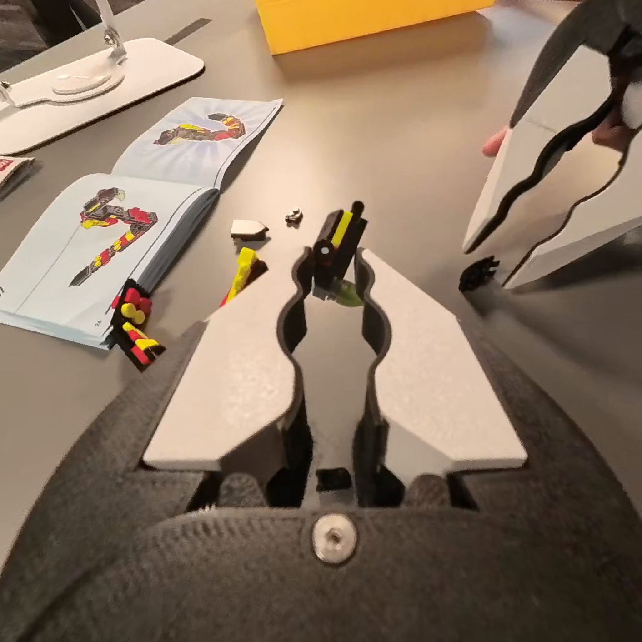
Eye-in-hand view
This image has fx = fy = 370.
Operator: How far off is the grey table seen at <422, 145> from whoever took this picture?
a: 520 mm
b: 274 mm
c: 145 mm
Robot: b
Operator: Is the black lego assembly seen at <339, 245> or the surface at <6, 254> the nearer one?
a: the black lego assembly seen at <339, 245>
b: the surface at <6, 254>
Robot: a
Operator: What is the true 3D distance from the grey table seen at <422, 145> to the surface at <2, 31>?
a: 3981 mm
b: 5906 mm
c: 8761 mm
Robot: a
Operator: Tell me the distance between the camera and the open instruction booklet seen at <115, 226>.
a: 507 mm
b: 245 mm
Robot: b
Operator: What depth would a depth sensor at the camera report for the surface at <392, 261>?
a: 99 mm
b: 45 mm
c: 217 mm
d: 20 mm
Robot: c
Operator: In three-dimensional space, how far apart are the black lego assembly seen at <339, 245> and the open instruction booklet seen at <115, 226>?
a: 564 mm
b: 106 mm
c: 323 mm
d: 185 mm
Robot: d
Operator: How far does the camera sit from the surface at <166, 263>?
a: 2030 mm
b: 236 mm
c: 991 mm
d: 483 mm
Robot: b
